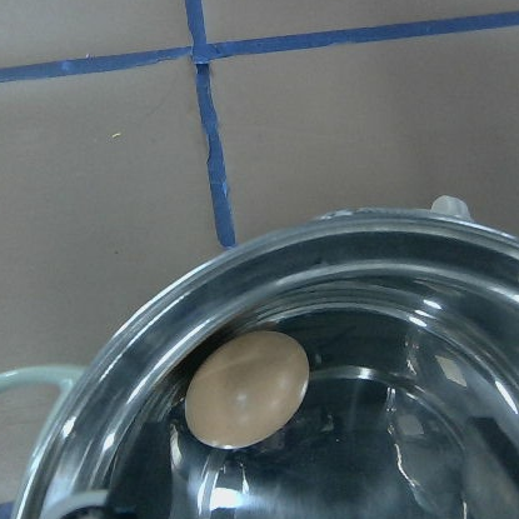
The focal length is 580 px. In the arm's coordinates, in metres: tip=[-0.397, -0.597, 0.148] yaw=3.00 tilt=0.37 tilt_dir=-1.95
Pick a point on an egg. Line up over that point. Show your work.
Egg: at (245, 393)
Where the gripper would land: (283, 423)
Gap right in the picture ≈ -0.016 m
Gap up in the picture ≈ 0.013 m
Picture right, in the arm's axes = (cos(yaw), sin(yaw)) = (cos(3.00), sin(3.00)) = (-0.990, 0.141)
Picture up, in the arm's axes = (-sin(yaw), cos(yaw)) = (-0.141, -0.990)
Move = gap right · picture right + gap up · picture up = -0.016 · (-0.990, 0.141) + 0.013 · (-0.141, -0.990) = (0.014, -0.015) m
New position = tip + move = (-0.397, -0.597) + (0.014, -0.015) = (-0.383, -0.612) m
Length of the move = √(0.014² + (-0.015)²) = 0.021 m
Lined up to begin with (within 0.02 m)? 0.021 ≥ 0.02, so no
